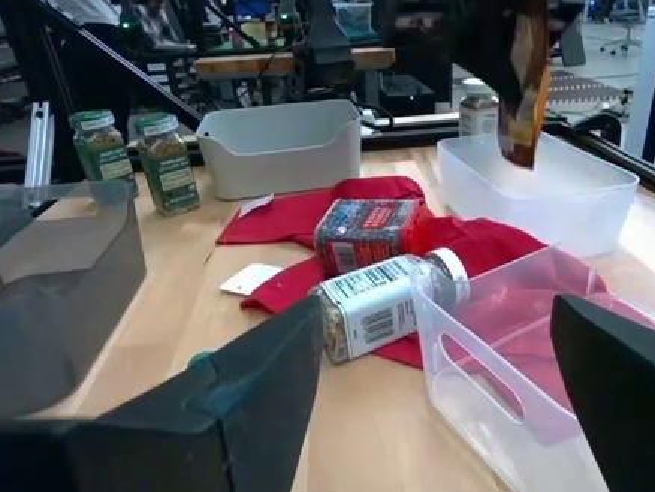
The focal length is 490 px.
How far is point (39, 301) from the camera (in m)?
0.273
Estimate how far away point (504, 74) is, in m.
0.382
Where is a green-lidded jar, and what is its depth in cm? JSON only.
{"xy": [163, 153], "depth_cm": 53.3}
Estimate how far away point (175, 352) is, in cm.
34.2
